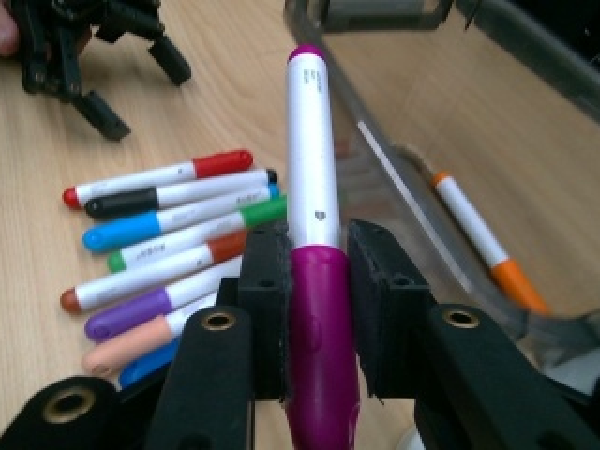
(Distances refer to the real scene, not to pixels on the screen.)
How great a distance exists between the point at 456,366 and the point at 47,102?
37.7 cm

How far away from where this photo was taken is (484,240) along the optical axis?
299mm

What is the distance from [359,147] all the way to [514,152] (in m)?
0.222

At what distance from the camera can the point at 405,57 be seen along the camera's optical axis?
0.306 meters

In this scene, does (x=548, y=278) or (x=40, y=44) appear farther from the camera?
(x=548, y=278)

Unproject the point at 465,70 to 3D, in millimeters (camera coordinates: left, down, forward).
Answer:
(-124, -116, 309)

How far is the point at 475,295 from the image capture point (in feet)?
0.445

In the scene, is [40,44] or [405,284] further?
[40,44]

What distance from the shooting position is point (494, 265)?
0.954ft

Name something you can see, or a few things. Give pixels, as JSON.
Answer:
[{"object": "marker", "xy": [314, 141]}]

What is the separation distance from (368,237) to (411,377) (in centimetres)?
3.0

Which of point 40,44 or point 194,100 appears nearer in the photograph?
point 40,44

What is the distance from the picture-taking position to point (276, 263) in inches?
3.21

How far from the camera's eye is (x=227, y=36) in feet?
1.419

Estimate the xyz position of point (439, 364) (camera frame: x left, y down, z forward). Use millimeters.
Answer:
(-21, 22, 64)

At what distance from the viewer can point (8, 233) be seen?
0.833 ft

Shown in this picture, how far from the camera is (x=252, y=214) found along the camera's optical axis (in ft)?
0.911

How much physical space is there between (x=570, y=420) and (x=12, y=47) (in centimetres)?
35.0
